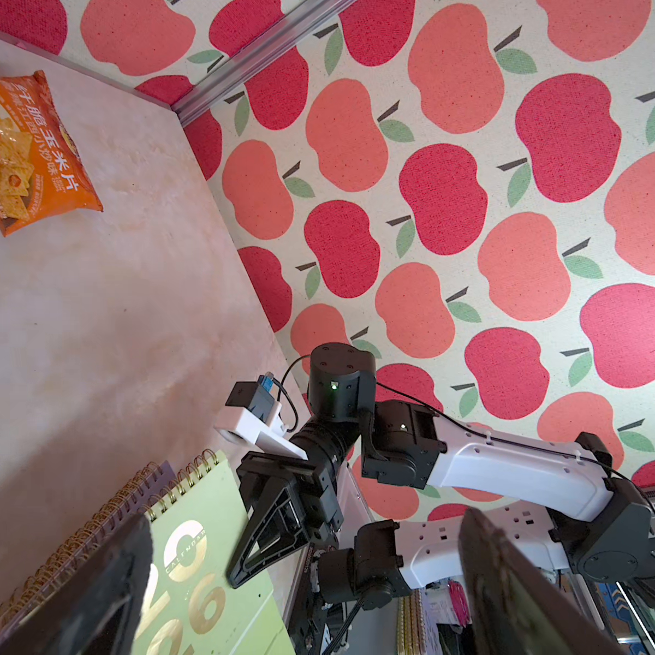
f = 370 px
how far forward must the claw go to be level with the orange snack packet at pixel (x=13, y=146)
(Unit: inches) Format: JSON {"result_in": 10.8}
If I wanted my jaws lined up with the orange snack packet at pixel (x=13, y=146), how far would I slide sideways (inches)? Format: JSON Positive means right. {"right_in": -9.4}
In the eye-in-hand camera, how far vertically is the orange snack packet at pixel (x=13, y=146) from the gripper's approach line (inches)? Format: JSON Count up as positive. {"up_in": 2.8}
